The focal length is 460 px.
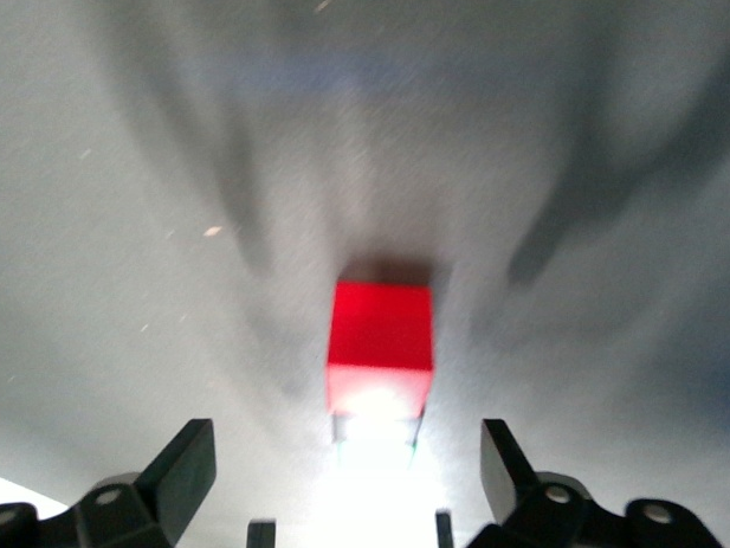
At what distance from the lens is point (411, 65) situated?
0.104 meters

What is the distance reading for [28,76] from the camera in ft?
0.364

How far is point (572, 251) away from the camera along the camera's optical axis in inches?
5.80

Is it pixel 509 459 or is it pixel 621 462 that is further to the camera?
pixel 621 462

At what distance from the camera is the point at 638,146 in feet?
0.387

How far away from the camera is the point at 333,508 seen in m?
0.405

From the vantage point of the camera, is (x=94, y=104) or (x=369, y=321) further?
(x=369, y=321)

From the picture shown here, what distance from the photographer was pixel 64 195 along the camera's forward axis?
0.141 metres

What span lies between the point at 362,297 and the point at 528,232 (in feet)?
0.193

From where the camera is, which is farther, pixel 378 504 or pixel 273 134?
pixel 378 504

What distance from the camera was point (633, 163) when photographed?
0.400ft

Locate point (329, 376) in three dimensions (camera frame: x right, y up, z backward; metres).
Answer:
(-0.011, -0.032, -0.144)

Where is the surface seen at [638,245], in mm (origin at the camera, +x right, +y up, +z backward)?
(87, 9, -144)

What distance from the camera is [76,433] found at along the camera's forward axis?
0.304m

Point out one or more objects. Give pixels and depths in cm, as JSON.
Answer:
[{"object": "red cube", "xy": [381, 341], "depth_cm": 14.7}]

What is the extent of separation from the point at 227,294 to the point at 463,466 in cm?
21.2

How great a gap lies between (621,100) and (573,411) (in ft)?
0.573

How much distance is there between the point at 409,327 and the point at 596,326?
0.080 meters
